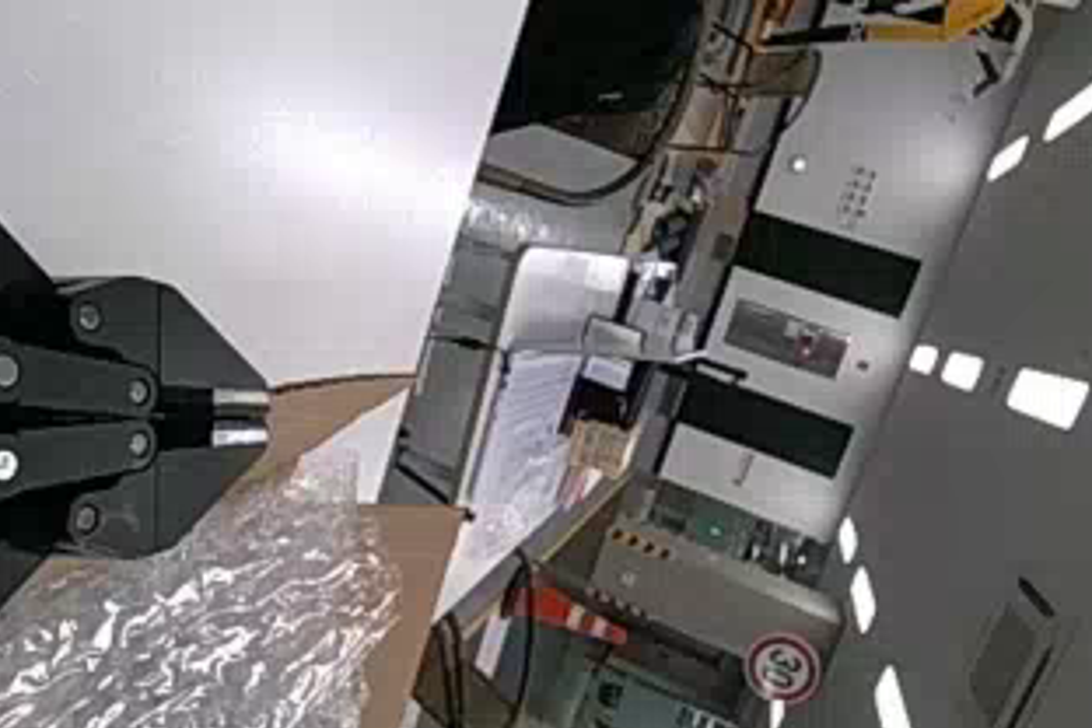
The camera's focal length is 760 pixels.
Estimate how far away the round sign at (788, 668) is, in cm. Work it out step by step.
Actual size ≈ 42.7 cm
Opposite edges: (747, 668), (817, 668)
Size in pixels = 817 − 747 = 70 px
Depth = focal length × actual size / size in pixels = 760 × 42.7 / 70 = 463.6 cm
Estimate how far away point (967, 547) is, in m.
5.051
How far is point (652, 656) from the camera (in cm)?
1135.9
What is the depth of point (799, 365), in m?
9.964
